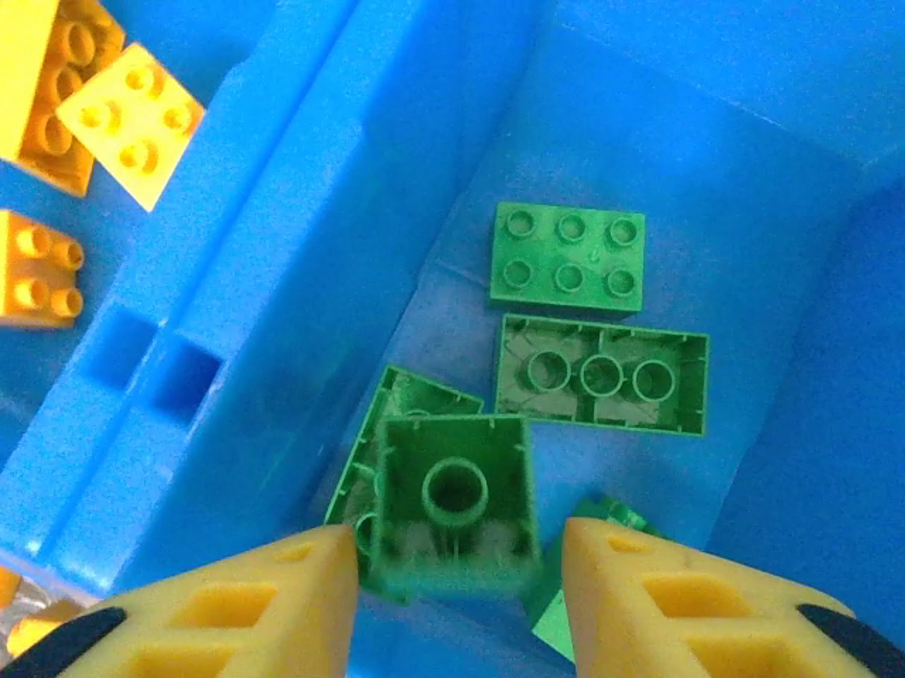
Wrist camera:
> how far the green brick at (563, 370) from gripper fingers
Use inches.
~3.4 in
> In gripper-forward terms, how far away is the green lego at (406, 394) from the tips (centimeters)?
~7.7 cm
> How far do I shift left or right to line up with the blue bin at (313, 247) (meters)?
Left: 0.023 m
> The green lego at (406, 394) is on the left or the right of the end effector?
Left
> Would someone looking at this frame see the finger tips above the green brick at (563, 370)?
No
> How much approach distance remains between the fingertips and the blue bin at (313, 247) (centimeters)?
~1.5 cm
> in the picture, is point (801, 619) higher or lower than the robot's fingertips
Lower
